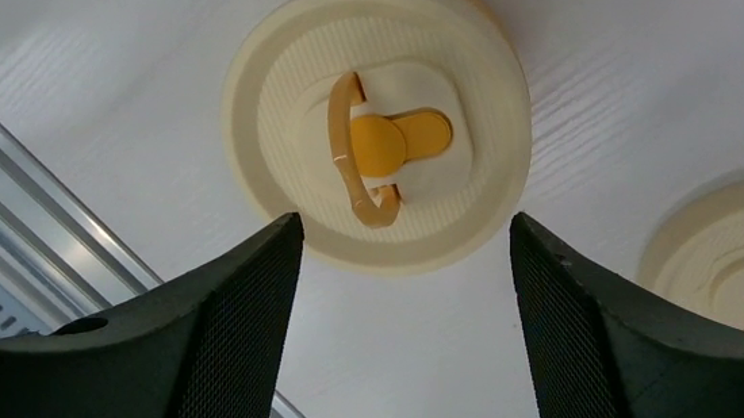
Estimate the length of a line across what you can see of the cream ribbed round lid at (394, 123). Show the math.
Real size ≈ 11.2 cm
Opposite edges: (223, 123), (529, 123)
Size in pixels = 529 - 223 = 306 px
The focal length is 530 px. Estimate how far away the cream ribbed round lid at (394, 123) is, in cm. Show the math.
Depth = focal length · real size / size in pixels = 530 · 11.2 / 306 = 19.4 cm
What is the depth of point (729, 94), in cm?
23.2
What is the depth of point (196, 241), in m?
0.301
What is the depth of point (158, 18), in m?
0.253
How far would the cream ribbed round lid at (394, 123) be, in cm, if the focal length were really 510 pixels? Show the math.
Depth = focal length · real size / size in pixels = 510 · 11.2 / 306 = 18.7 cm
